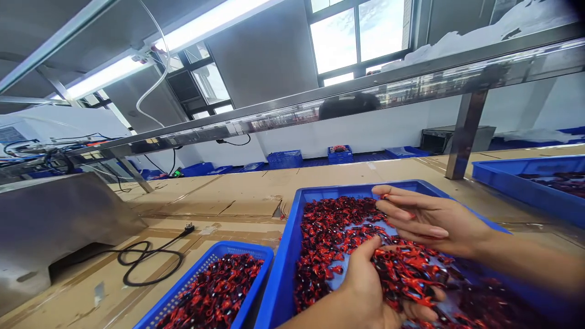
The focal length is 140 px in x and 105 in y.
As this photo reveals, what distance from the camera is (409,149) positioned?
3396 mm

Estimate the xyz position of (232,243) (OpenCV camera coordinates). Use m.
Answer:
(-0.167, 0.305, 0.417)

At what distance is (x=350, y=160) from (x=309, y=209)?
8.080 feet

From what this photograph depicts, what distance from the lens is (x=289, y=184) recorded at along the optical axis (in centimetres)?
86.5

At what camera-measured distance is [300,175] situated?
986mm

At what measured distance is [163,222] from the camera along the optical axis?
2.423 feet

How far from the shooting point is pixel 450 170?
622 mm

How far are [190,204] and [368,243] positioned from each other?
1005 millimetres

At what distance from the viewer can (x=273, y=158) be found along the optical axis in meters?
2.908

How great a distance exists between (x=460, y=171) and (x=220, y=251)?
0.992 meters

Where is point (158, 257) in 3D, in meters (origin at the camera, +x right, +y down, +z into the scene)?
(-0.468, 0.433, 0.503)

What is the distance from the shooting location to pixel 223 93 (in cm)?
319.4

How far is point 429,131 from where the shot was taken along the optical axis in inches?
122.72

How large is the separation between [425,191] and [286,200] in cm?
51.9

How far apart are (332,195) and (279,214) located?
24.5 centimetres

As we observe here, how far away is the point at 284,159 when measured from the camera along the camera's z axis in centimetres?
291.0

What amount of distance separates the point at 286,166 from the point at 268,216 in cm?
231.9

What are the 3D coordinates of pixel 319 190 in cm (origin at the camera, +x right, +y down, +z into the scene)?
(11.8, 13.2, 55.9)
